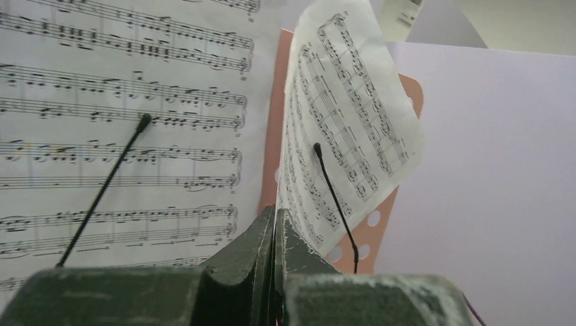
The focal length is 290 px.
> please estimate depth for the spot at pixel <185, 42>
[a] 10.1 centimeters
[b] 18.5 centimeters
b
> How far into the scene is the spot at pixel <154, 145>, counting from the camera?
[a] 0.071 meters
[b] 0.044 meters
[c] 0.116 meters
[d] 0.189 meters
d
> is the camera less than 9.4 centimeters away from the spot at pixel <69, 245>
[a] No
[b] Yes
a
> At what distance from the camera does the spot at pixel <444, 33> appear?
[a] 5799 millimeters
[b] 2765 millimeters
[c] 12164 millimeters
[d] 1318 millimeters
d
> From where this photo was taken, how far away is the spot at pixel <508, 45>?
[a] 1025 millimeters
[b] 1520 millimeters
b
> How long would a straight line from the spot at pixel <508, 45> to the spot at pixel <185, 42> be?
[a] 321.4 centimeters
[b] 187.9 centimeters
b
